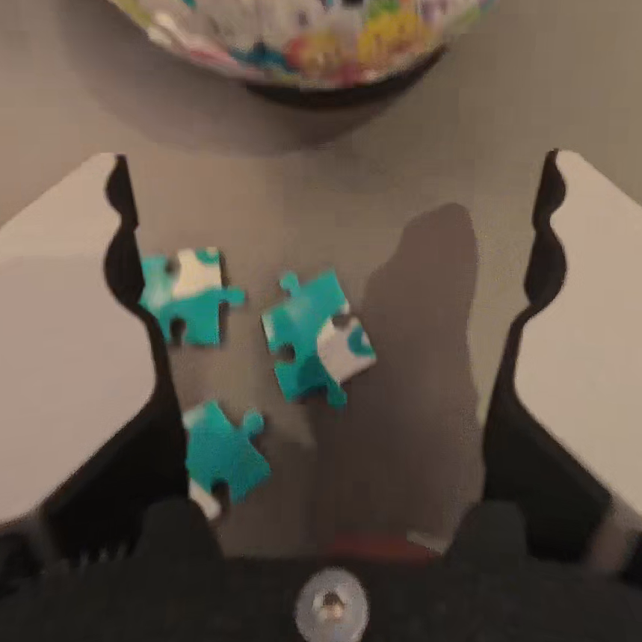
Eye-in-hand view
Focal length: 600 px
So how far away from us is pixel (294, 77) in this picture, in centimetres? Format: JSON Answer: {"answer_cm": 13.0}
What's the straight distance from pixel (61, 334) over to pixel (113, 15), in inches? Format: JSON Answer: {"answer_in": 6.5}
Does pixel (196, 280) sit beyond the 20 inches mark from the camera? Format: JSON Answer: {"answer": false}
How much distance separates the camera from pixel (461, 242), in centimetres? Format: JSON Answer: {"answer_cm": 17.9}
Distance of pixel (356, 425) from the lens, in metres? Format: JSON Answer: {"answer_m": 0.178}
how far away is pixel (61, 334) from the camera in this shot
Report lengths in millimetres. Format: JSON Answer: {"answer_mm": 82}
